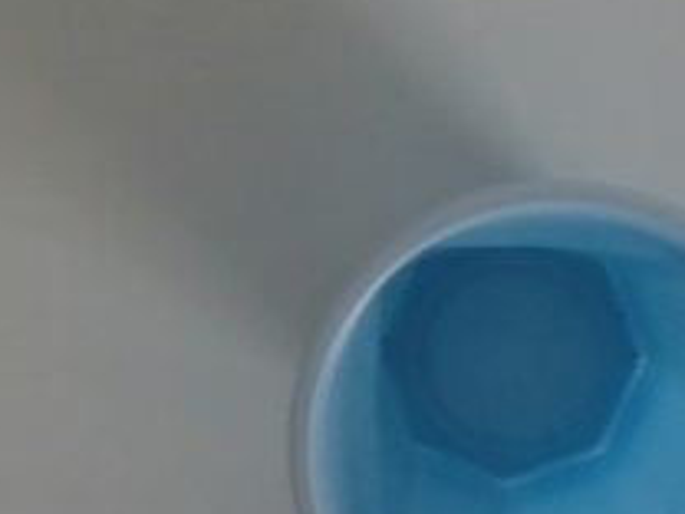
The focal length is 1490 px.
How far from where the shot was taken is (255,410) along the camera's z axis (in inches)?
10.70

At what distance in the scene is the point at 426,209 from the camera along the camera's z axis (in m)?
0.268

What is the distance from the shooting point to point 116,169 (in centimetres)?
27.0

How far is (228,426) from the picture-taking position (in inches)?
10.71

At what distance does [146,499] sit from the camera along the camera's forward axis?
10.76 inches

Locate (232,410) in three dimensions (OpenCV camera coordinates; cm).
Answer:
(-2.0, 2.8, 27.2)

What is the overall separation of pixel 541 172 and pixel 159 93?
69 millimetres

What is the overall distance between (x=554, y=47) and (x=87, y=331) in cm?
9.8

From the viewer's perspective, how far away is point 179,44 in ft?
0.879

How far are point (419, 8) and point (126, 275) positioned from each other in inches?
2.78

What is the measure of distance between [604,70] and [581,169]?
0.058ft

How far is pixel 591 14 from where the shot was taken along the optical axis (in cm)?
26.5

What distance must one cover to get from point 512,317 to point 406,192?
29 mm

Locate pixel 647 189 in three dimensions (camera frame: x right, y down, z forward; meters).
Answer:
(0.055, -0.012, 0.267)

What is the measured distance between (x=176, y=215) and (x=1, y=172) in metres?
0.032

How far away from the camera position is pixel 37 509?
27.4 centimetres

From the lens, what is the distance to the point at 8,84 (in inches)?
10.61

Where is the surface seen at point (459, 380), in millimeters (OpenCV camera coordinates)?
(21, 22, 266)
